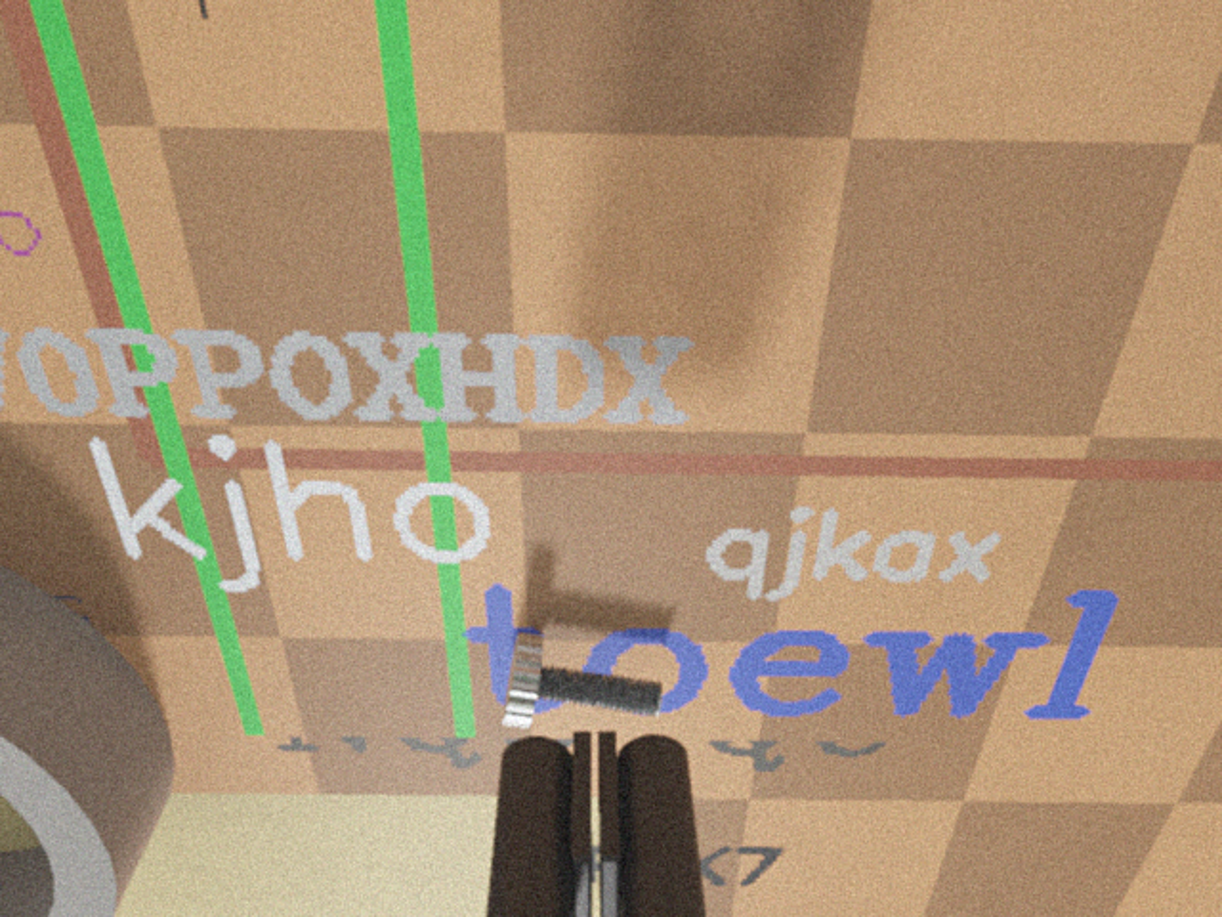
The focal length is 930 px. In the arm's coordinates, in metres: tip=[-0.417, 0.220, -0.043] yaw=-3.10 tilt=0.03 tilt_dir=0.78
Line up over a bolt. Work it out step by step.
Bolt: pixel (571, 686)
Spot straight below the gripper: (597, 600)
Gap right in the image ~ -0.003 m
Gap up in the image ~ -0.010 m
Image right, in the arm's axes = (cos(yaw), sin(yaw)) = (cos(-3.10), sin(-3.10)) = (-0.999, -0.042)
Image up, in the arm's axes = (-sin(yaw), cos(yaw)) = (0.042, -0.999)
Move = gap right * image right + gap up * image up = -0.003 * (-0.999, -0.042) + (-0.010) * (0.042, -0.999) = (0.003, 0.010) m
Target = tip + move = (-0.417, 0.220) + (0.003, 0.010) = (-0.414, 0.230) m
Length of the move = sqrt(0.003**2 + 0.010**2) = 0.010 m
Lined up already (within 0.02 m)? 0.010 < 0.02, so yes
